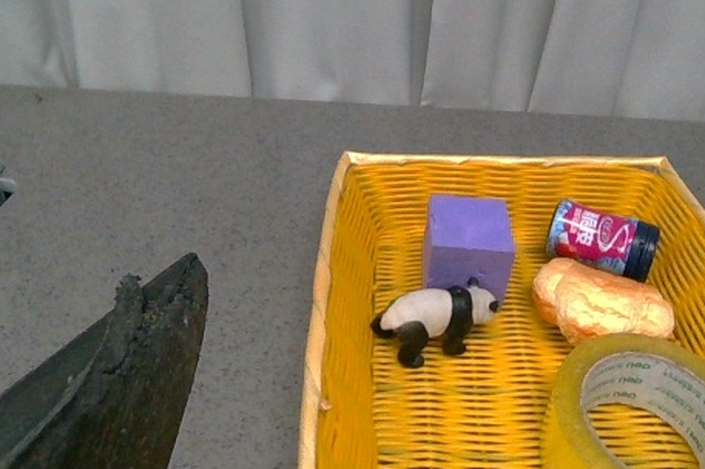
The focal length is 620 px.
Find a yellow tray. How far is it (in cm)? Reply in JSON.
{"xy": [434, 442], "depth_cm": 36.9}
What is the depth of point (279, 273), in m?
0.49
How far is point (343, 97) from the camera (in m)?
0.72
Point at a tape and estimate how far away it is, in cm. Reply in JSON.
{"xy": [642, 372], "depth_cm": 37.4}
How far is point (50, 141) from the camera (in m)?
0.63
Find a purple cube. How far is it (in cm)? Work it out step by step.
Position in the image: (468, 246)
Edge pixels: (425, 240), (514, 253)
Size in pixels = sqrt((514 - 425)^2 + (253 - 240)^2) = 90 px
True size: about 6.1 cm
Distance = focal length * true size / size in pixels = 620 * 6.1 / 90 = 42.0 cm
